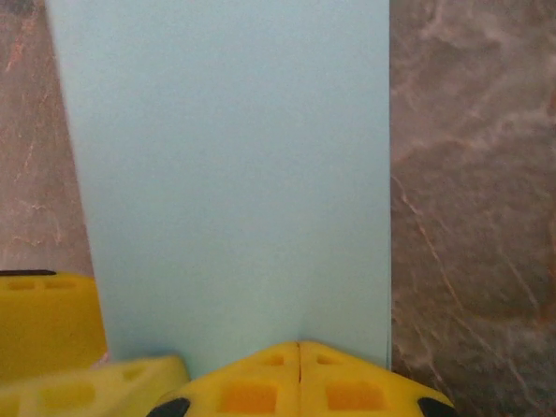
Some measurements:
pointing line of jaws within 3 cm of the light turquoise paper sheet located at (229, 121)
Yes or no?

No.

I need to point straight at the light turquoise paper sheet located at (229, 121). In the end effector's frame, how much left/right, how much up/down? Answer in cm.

Left 1.9 cm, then up 5.5 cm.

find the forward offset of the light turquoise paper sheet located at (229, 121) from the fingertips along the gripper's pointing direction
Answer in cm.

2.7 cm.

